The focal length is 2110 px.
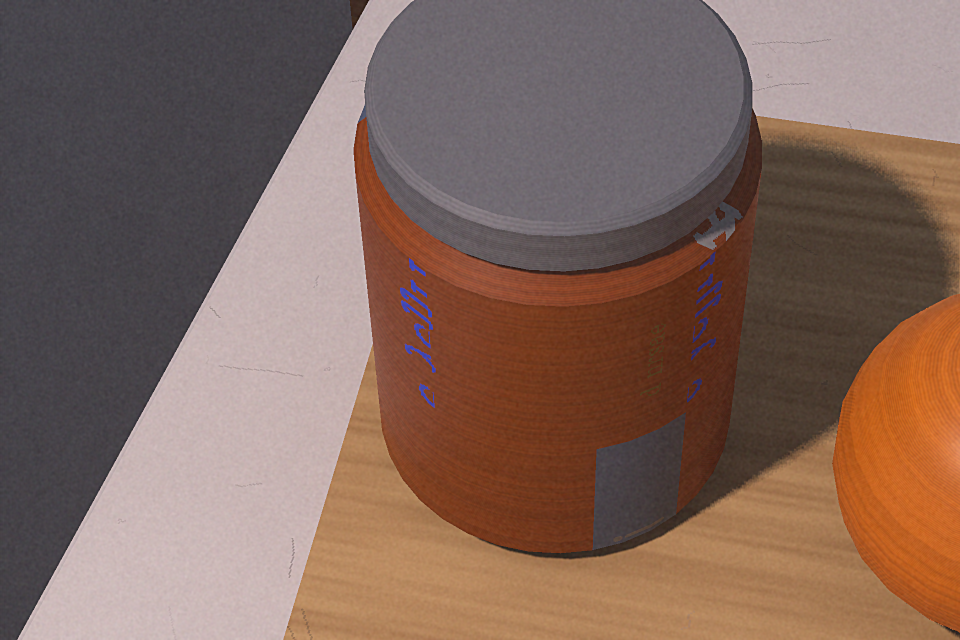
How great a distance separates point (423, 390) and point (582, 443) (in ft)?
0.122

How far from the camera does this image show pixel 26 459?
0.895 meters

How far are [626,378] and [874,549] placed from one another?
0.070 m

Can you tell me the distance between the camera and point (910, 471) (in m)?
0.449

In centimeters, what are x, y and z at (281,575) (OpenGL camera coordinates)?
(-4.8, -6.1, -50.6)

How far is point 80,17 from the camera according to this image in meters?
0.835

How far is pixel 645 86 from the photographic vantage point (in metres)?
0.434

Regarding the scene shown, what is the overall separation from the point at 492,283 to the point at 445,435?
0.061 meters

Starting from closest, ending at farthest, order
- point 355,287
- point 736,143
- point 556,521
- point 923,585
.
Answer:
point 736,143 → point 923,585 → point 556,521 → point 355,287

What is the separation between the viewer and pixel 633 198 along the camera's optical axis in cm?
41.6

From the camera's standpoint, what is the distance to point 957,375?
450 mm

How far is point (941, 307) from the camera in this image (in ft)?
1.546

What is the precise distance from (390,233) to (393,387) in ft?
0.191

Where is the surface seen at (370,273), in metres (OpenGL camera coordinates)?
(-0.024, 0.010, -0.463)

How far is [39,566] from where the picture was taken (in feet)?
3.079

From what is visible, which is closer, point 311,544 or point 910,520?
point 910,520

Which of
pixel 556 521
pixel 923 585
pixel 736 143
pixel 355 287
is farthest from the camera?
pixel 355 287

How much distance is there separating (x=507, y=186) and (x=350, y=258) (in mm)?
153

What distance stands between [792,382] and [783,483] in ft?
0.101

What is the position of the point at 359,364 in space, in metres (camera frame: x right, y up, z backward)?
(-0.031, -0.011, -0.544)

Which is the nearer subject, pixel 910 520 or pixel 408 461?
pixel 910 520

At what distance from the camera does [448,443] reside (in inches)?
18.84

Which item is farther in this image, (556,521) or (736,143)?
(556,521)
